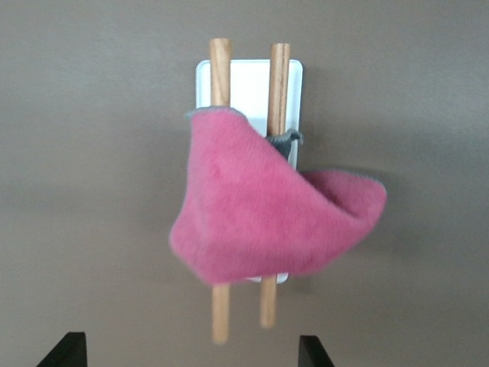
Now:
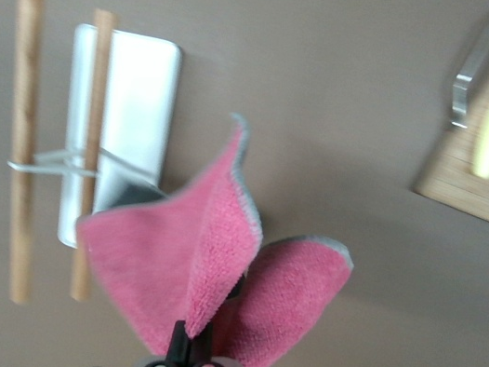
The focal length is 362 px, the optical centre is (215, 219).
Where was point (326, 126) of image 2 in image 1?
[457, 109]
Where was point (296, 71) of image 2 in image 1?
[420, 64]
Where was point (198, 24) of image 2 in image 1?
[317, 39]
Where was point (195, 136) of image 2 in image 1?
[326, 146]
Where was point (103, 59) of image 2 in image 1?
[283, 89]
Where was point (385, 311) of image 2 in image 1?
out of view
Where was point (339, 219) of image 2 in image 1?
[480, 194]
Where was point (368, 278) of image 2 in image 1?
out of view
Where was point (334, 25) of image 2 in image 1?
[455, 12]
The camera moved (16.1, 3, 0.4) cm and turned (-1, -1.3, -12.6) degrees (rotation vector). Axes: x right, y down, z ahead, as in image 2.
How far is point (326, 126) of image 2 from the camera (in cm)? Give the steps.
Match in image 1: (457, 109)
Lens distortion: small
Corrected for the turn = (457, 109) rotated by (1, 1.3, 12.6) degrees = (489, 158)
Parallax in x = 489 − 326 = 163 px
Pixels from centre = 489 − 215 = 274 px
Depth = (focal length × move right − pixels from centre × move ahead) / parallax = (362 × 16.1 − 274 × 0.4) / 163 = (5828.2 − 109.6) / 163 = 5718.6 / 163 = 35.1 cm
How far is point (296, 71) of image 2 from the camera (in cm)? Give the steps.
Match in image 1: (420, 64)
Lens distortion: small
Corrected for the turn = (420, 64) rotated by (1, 1.3, 12.6) degrees = (463, 105)
Parallax in x = 463 − 296 = 167 px
Pixels from centre = 463 − 215 = 248 px
Depth = (focal length × move right − pixels from centre × move ahead) / parallax = (362 × 16.1 − 248 × 0.4) / 167 = (5828.2 − 99.2) / 167 = 5729 / 167 = 34.3 cm
